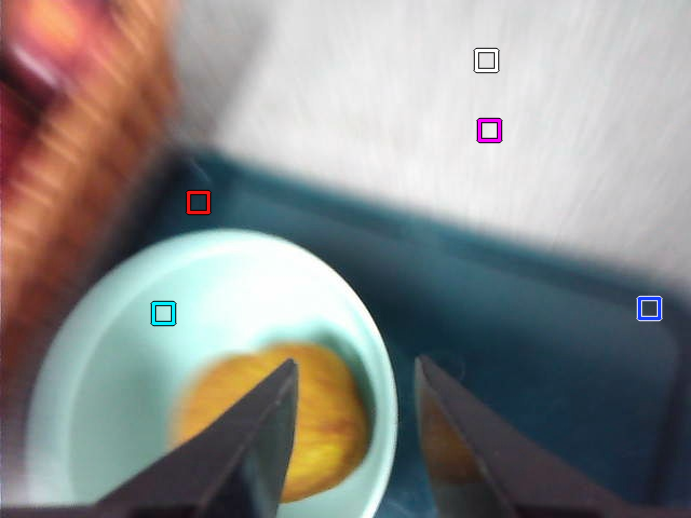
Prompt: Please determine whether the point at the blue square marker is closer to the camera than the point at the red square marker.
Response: yes

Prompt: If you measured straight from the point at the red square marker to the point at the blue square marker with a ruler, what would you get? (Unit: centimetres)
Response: 21.0cm

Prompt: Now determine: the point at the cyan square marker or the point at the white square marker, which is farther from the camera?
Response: the point at the white square marker

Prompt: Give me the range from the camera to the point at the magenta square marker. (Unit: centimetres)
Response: 23.6cm

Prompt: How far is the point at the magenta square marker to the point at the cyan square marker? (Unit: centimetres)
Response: 16.9cm

